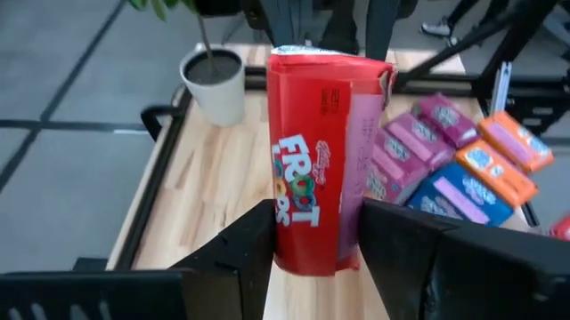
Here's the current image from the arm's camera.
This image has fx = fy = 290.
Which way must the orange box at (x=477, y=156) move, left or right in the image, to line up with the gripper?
Left
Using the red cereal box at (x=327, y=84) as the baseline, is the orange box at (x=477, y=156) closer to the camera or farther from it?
Farther
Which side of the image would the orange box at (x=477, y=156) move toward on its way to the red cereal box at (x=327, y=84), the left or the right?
Left
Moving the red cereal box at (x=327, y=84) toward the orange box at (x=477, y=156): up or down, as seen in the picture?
Down
